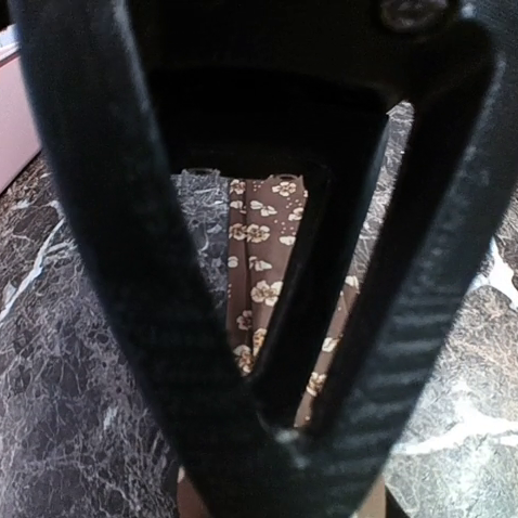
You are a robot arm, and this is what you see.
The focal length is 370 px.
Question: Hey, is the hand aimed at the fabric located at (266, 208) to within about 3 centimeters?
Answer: No.

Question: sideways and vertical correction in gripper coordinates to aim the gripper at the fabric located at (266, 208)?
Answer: 0.9 centimeters left and 4.1 centimeters up.

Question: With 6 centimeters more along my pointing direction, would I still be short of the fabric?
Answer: Yes.

